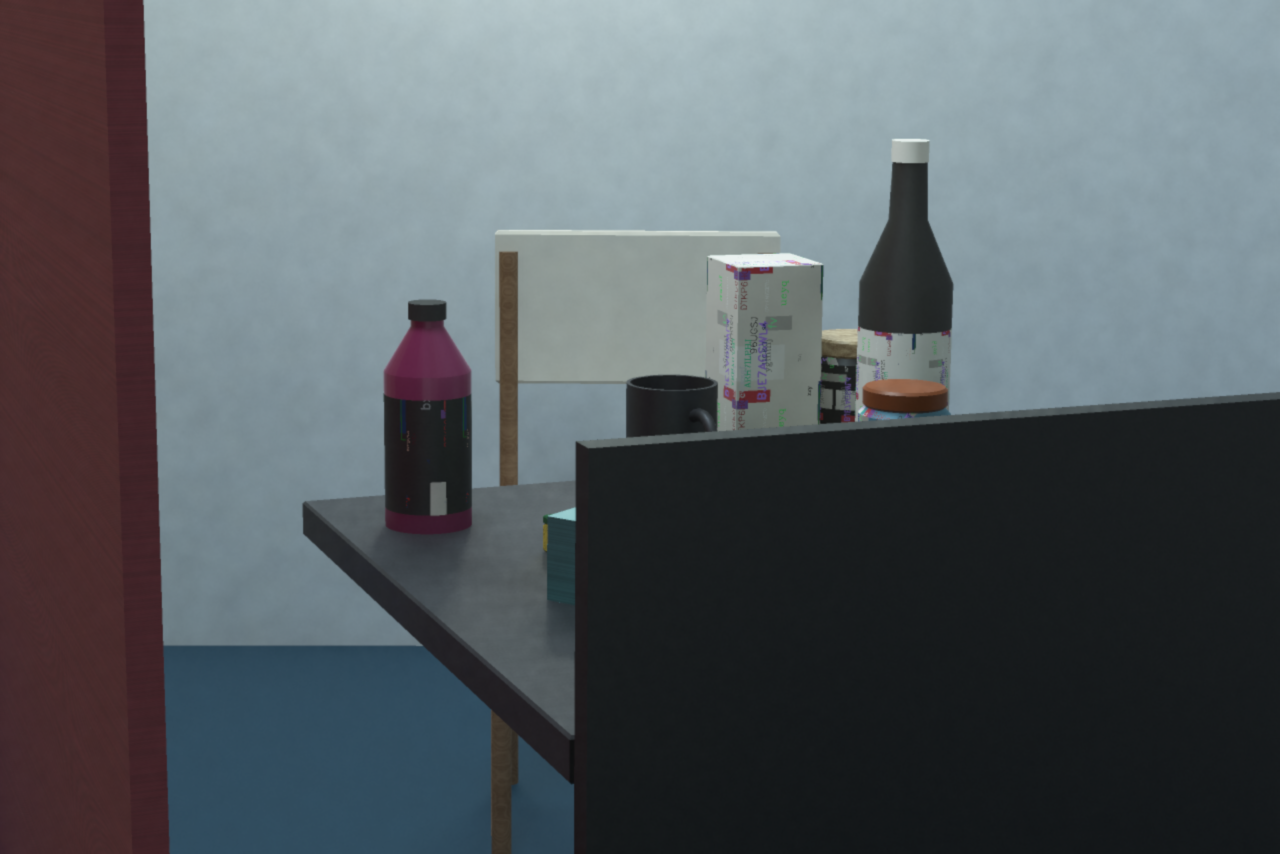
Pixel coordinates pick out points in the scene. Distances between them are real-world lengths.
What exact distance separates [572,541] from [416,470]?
23.7 centimetres

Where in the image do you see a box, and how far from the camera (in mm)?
(764,339), 1932 mm

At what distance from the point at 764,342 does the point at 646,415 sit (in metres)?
0.132

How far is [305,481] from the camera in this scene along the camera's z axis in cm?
427.6

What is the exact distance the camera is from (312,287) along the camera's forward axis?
4.207 meters

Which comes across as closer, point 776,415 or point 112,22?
point 112,22

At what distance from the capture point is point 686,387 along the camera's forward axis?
1.925 m

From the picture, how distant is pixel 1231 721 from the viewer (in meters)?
1.473

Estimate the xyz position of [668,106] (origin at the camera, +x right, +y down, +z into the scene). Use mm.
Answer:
(50, -565, 4162)

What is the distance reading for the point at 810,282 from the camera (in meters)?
1.935

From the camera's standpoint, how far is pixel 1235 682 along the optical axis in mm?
1468

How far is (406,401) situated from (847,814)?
0.588 metres

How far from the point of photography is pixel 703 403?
73.53 inches

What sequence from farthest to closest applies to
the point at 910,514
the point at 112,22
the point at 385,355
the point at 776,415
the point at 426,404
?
the point at 385,355
the point at 776,415
the point at 426,404
the point at 910,514
the point at 112,22

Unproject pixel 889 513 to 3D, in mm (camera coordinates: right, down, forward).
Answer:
(143, 50, 1353)

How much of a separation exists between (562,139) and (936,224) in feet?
2.244

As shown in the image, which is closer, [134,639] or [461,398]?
[134,639]

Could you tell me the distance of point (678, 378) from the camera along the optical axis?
1.925 meters
